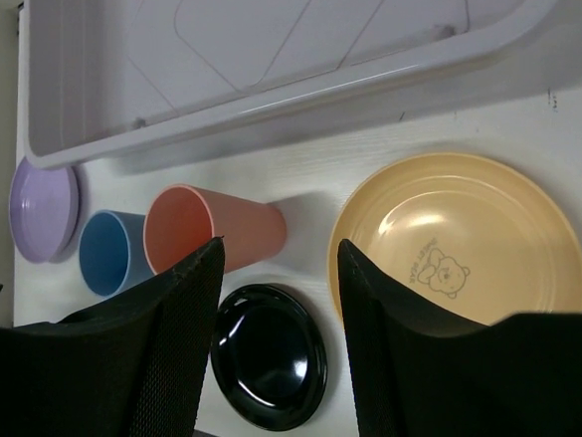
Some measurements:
(1) Someone who gets it right says the blue cup is on which side of the gripper in the camera view, left or right?
Solution: left
(2) Would a gripper starting at the right edge of the image have more or less risk of hitting the blue cup than one at the left edge?
Solution: less
(3) Splitting the image down the middle and listing items per half, on which half's list, right or left, does the yellow plate at (456, 225) appear?
Solution: right
